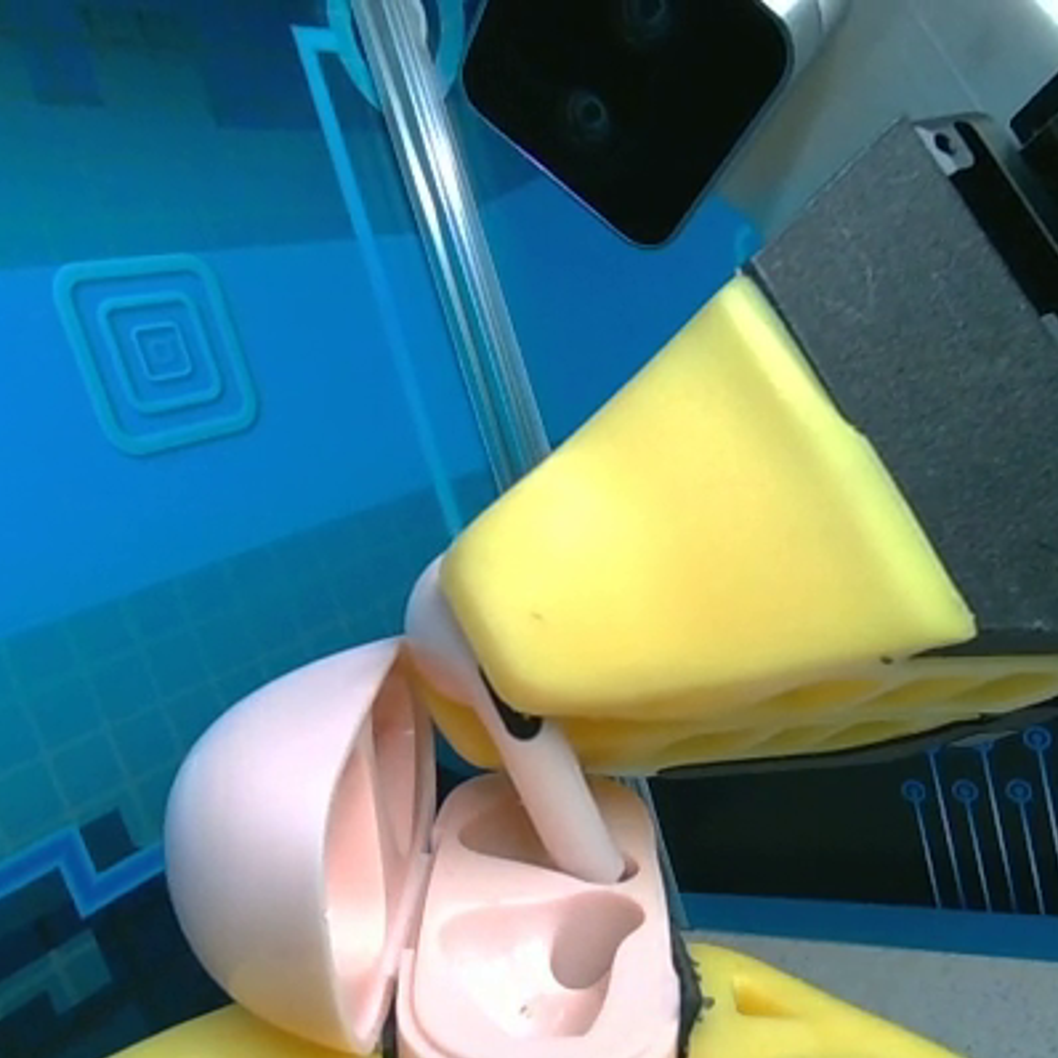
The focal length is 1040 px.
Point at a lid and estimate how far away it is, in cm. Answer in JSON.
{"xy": [299, 809], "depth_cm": 7.3}
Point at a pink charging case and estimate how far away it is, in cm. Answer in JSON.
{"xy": [328, 902], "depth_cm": 7.4}
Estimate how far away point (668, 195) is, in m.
0.153
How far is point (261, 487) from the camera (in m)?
0.679
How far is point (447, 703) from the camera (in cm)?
9.3
